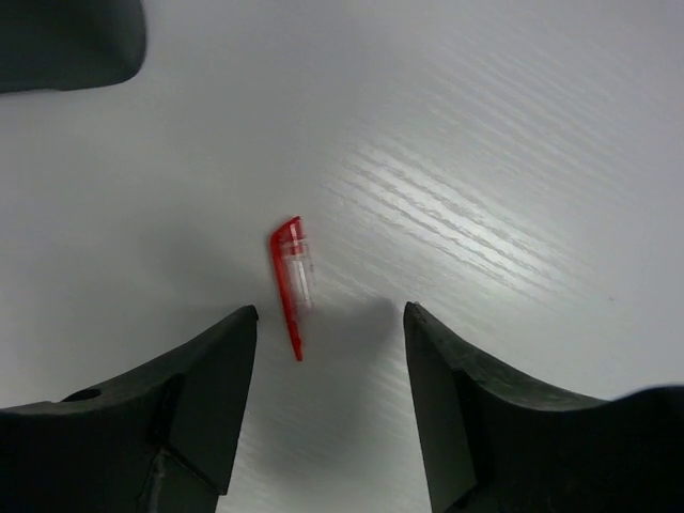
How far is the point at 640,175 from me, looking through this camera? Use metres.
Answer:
0.17 metres.
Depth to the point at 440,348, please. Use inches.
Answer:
4 inches.
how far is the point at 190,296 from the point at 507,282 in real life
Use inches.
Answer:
5 inches.
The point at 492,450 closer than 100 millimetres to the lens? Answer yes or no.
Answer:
Yes.
